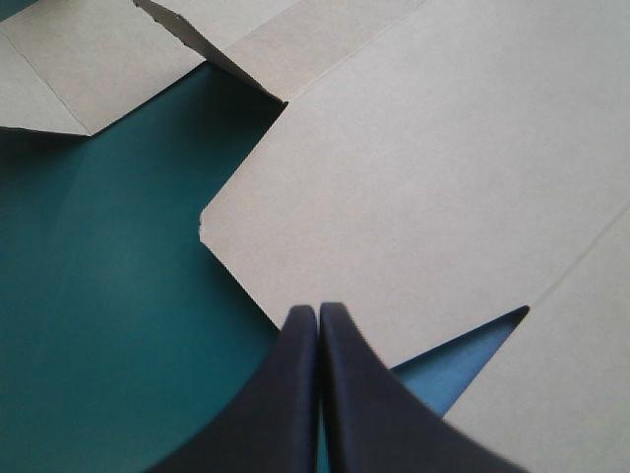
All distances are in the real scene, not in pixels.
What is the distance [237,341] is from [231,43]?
8.28 inches

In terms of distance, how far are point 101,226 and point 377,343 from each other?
16.7cm

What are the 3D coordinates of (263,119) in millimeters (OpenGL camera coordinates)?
(-31, 59, -312)

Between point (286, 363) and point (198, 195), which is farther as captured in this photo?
point (198, 195)

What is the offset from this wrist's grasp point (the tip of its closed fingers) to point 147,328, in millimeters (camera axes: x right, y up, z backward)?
(-85, -28, -128)

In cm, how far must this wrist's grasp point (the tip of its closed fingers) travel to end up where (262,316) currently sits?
13.1

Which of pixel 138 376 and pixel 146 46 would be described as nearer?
pixel 138 376

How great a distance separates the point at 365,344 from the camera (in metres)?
0.10

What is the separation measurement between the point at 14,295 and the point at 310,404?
243 millimetres

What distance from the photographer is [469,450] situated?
61 mm

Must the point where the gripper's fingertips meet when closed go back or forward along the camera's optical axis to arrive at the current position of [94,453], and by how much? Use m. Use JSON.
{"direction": "forward", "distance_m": 0.101}

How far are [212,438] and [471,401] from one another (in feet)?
0.60

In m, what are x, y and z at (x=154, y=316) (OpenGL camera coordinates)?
(-0.081, -0.054, -0.251)

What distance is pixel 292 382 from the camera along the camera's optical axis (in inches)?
3.22

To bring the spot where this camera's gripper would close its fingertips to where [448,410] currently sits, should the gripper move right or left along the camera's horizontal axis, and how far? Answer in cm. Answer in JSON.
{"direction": "right", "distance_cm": 6.0}

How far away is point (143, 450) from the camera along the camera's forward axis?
220 millimetres

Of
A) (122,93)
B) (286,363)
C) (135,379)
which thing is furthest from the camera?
(122,93)

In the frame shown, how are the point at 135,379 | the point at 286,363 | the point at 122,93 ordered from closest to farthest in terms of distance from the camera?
the point at 286,363
the point at 135,379
the point at 122,93

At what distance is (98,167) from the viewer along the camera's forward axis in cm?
30.1

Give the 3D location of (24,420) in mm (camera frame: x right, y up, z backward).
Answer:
(-134, -98, -230)

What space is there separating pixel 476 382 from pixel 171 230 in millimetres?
177

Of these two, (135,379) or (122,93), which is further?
(122,93)

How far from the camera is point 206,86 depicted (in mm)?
329

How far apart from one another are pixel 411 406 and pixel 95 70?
34.1cm

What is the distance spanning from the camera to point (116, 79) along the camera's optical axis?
337 mm

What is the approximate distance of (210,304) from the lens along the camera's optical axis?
0.25 meters

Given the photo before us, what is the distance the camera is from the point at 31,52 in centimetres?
35.7
